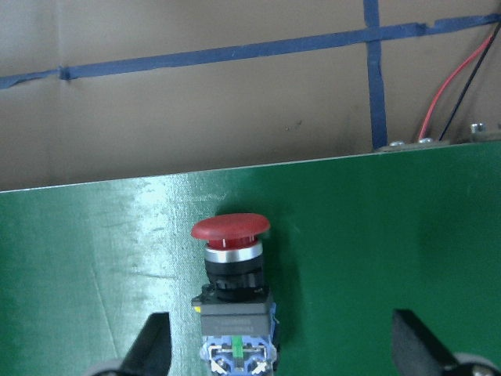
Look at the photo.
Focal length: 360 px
Please report the up or down distance, in the wrist camera image, between the gripper's pointing line and the red button. Roughly is fine. You need 3 cm up.
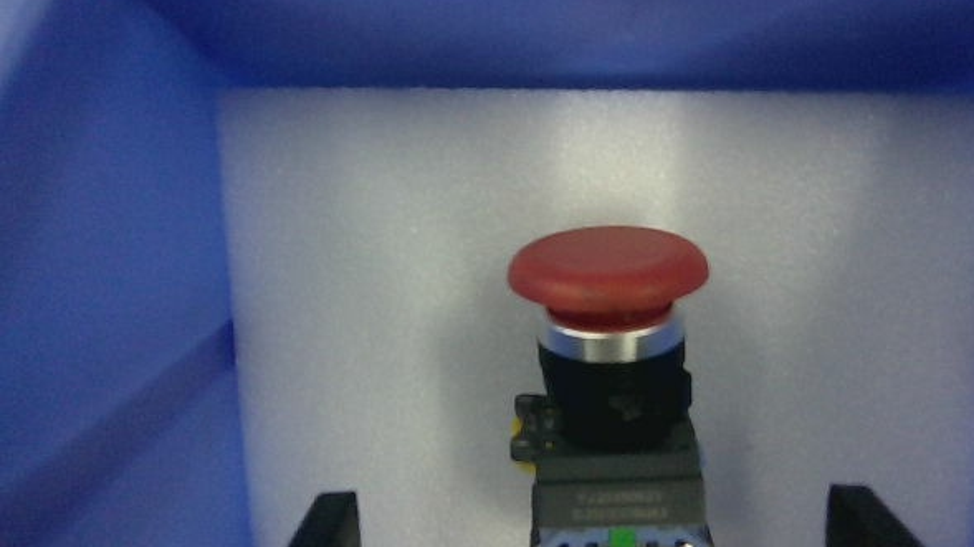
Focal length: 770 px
Please report the up or down distance, in the wrist camera image, between the gripper's pointing line and the white foam. Roughly is fine. You need 6 cm up.
